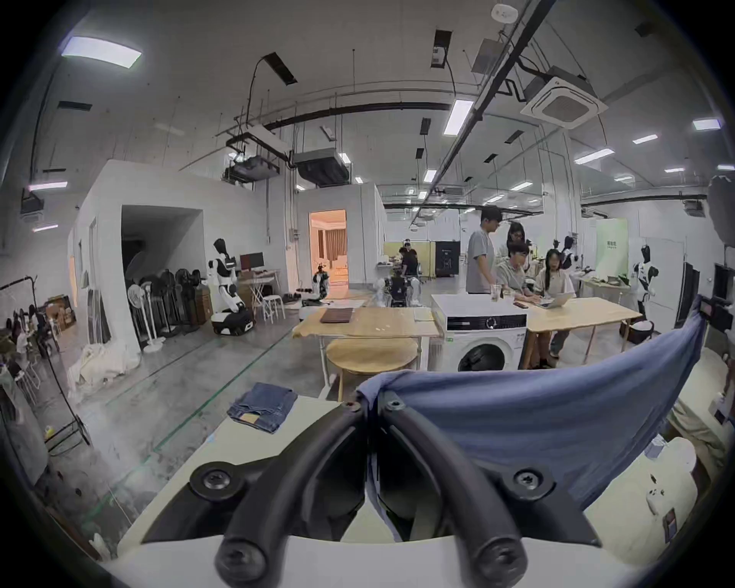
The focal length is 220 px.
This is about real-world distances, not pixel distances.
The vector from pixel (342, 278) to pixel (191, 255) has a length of 4.3 m.
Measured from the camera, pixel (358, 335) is 1.3 m away.
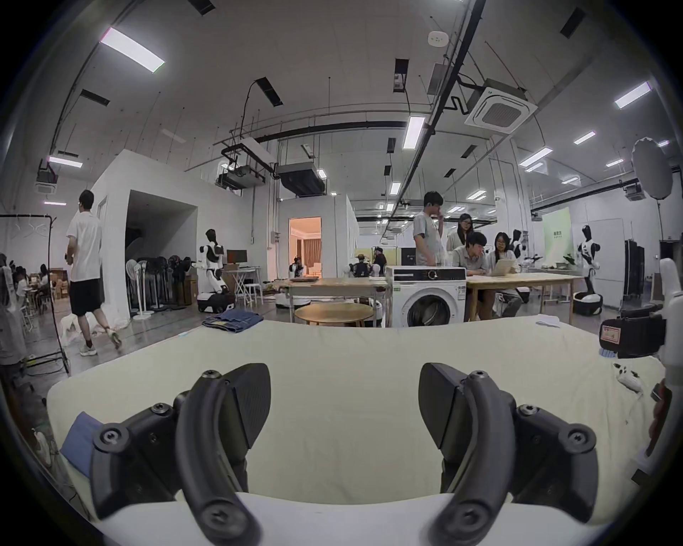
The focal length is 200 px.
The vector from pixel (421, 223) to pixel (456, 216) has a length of 8.0 m.
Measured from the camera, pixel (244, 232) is 5.8 m away.
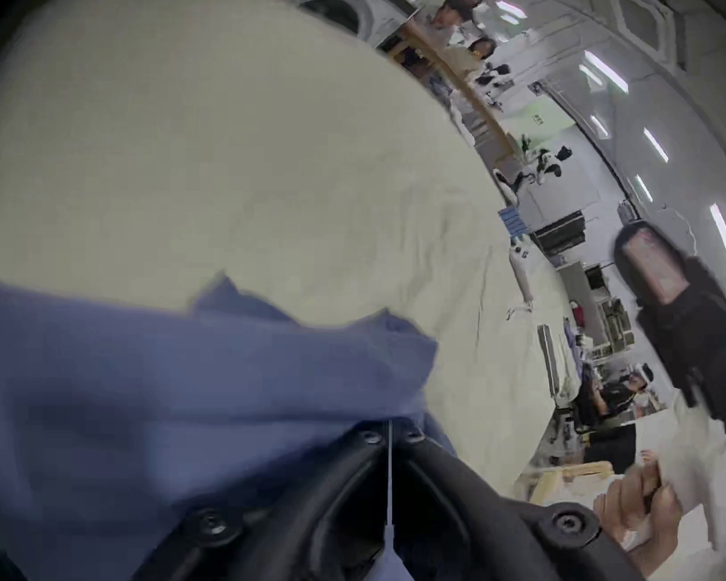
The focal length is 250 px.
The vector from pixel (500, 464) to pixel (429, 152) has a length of 0.5 m.
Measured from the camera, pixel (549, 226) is 4.1 m away.
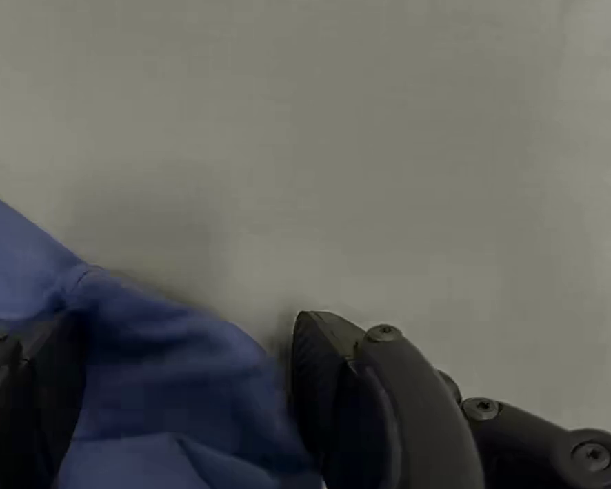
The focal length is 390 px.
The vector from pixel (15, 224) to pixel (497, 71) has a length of 0.2 m.
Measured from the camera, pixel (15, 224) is 0.1 m away.
